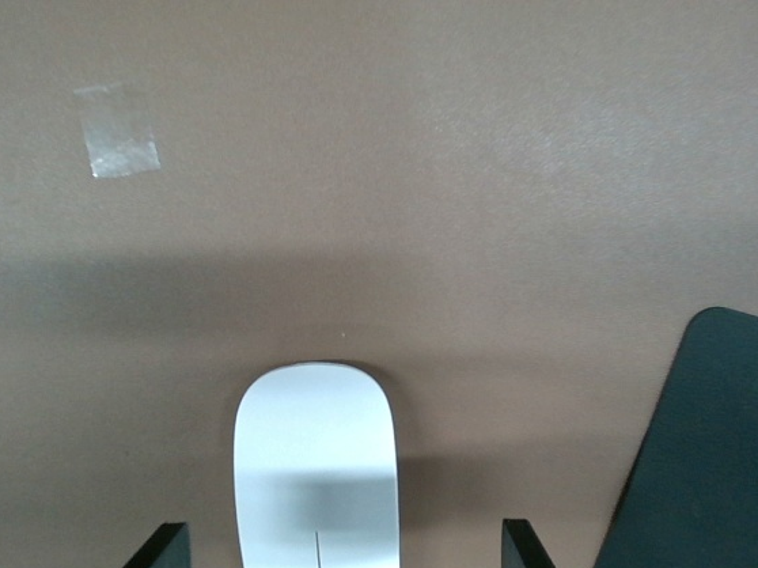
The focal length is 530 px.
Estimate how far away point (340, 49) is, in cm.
17.4
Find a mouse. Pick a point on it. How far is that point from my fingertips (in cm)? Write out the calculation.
Where the fingertips would meet: at (348, 531), depth ≈ 16.4 cm
Mouse: at (315, 469), depth ≈ 18.4 cm
Ahead = object depth - fingertip depth = 18.4 - 16.4 = 2.0 cm
Right of the fingertips ≈ -1.3 cm
Down from the fingertips ≈ -1.4 cm
Straight-line distance = sqrt(ahead^2 + right^2 + down^2) = sqrt(2.0^2 + (-1.3)^2 + (-1.4)^2) = 2.8 cm
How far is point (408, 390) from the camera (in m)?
0.20
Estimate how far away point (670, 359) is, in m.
0.20
